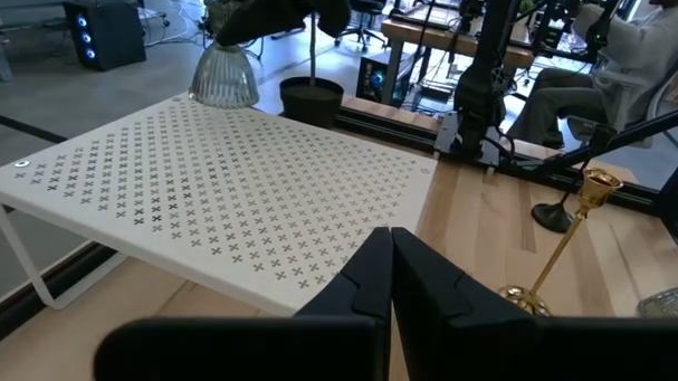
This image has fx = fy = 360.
Q1. How much more forward travel do the fingers need to be level with the gold holder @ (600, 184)?
A1. 20.7 centimetres

Q2. Is the gold holder positioned to the left or right of the gripper in this frame?
A2. right

